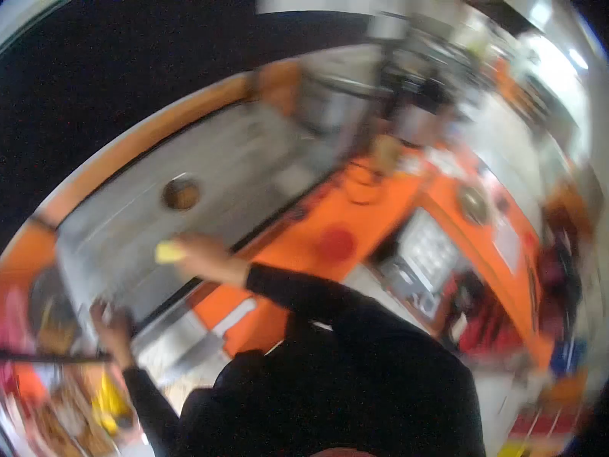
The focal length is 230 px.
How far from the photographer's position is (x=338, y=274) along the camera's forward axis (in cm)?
69.8

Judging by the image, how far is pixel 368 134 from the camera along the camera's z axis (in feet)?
2.619

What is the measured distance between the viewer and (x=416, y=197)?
0.861 metres

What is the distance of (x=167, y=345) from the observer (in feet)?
1.571

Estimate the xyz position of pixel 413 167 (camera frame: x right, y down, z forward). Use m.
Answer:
(0.457, -0.250, 0.872)

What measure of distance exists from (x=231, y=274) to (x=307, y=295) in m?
0.196

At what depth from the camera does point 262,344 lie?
1.823 ft

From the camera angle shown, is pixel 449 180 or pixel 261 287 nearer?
pixel 261 287

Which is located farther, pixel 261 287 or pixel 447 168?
pixel 447 168

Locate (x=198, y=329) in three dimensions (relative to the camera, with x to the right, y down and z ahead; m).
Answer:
(-0.267, 0.264, 0.519)

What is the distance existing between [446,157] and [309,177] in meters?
0.753

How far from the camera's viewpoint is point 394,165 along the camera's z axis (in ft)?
2.767

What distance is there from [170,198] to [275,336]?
1.511 ft

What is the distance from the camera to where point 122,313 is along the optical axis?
38.1cm

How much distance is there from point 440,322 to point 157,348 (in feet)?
5.918

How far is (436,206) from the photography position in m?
0.859

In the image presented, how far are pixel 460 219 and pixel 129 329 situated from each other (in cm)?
118.1

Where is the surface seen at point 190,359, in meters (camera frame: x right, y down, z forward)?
(-0.290, 0.345, 0.487)

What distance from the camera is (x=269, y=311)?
58.4 cm

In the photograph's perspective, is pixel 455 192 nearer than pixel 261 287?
No

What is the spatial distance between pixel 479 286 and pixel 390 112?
1213 millimetres
